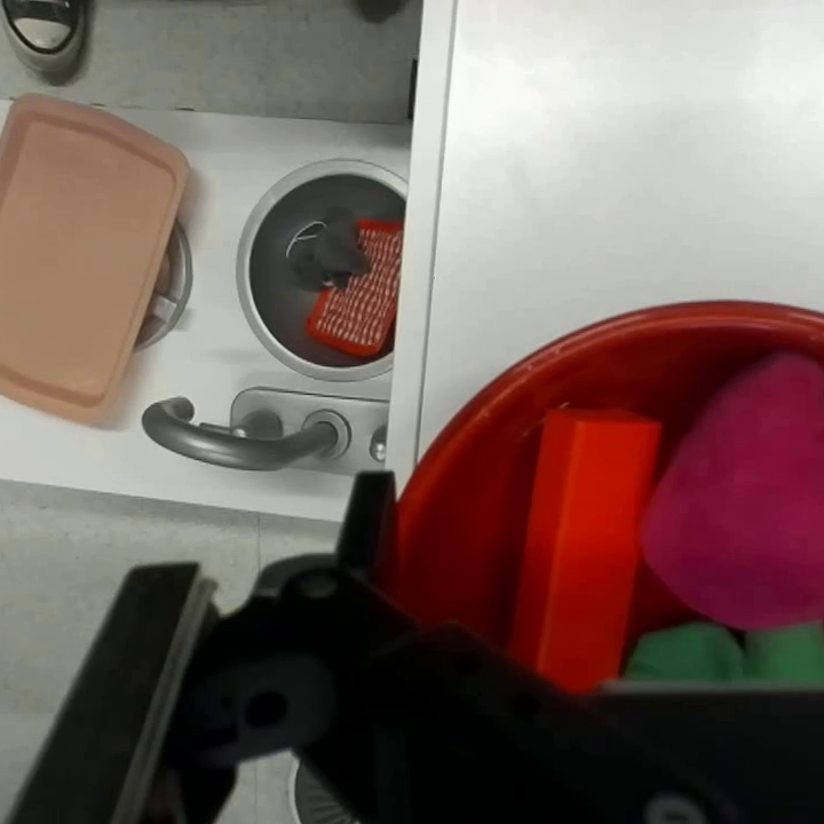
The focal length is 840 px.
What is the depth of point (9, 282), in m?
0.643
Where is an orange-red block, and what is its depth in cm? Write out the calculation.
Position in the image: (587, 537)
Opposite edges: (526, 539), (641, 557)
Apparent span = √((641 − 526)² + (557 − 539)²) = 116 px
Physical span ≈ 3.1 cm
Distance from the camera = focal length × physical span / apparent span = 840 × 3.1 / 116 = 22.4 cm
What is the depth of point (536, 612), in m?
0.218
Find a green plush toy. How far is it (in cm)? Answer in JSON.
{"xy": [792, 655], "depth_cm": 21.8}
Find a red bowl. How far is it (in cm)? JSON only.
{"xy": [741, 315], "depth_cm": 18.9}
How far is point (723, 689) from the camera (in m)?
0.097
